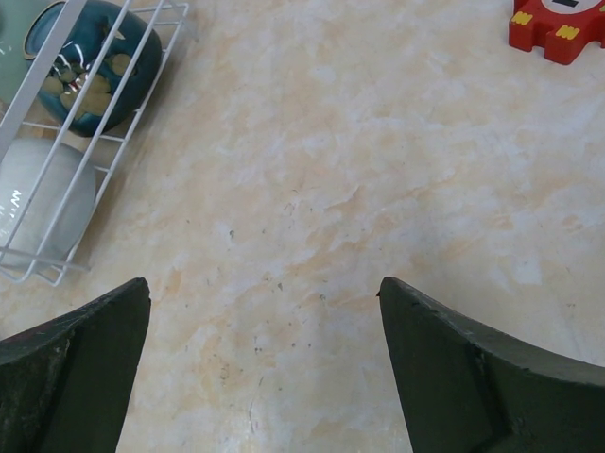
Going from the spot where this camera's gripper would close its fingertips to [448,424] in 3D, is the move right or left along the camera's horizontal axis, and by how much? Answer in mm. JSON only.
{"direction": "right", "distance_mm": 47}

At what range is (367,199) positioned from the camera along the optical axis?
0.824 ft

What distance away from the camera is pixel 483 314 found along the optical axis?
204 millimetres

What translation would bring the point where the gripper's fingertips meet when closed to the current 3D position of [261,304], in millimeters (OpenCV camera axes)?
(-12, 28, 109)

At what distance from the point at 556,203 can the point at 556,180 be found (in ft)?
0.040

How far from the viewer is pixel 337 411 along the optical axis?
216 millimetres

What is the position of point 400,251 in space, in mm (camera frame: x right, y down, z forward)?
(54, 14, 232)

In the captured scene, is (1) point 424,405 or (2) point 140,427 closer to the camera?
(1) point 424,405

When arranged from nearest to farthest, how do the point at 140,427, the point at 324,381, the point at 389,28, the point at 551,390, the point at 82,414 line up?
the point at 551,390 < the point at 82,414 < the point at 324,381 < the point at 140,427 < the point at 389,28

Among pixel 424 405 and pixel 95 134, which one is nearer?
pixel 424 405

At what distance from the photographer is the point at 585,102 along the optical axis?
21.9 cm

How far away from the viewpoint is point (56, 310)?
33.8 centimetres

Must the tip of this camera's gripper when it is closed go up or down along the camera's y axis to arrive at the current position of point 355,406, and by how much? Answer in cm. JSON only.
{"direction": "down", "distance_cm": 7.2}

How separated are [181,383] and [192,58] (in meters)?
0.285

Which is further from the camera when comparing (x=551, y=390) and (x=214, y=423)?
(x=214, y=423)

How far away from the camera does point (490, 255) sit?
212 millimetres

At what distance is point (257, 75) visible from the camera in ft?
1.084

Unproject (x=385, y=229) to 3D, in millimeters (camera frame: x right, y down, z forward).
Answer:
(47, 2, 240)

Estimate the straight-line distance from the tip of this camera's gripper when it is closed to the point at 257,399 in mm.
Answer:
119

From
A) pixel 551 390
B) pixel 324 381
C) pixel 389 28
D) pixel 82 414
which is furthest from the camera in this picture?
pixel 389 28

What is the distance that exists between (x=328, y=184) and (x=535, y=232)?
0.118 meters

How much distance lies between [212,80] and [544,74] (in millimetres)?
247

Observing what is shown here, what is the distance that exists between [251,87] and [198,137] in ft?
0.198

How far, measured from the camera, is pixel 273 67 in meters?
0.326

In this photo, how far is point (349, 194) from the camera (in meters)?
0.258

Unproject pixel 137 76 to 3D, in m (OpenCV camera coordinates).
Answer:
(-0.137, -0.125, 0.331)

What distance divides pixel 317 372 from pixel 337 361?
0.045 feet
